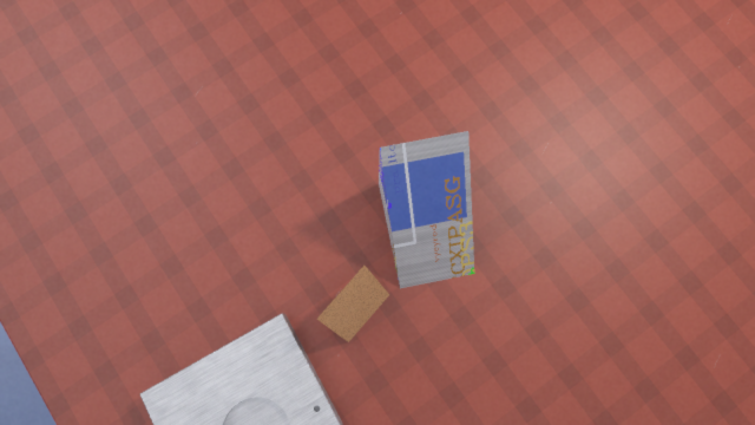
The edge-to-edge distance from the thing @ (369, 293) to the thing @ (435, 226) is 0.3 inches.
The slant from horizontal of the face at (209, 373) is 0°.
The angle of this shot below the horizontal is 78°.
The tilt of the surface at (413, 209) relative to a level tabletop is 46°.
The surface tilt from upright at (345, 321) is 23°.
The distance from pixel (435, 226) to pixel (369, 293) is 2.4 inches.
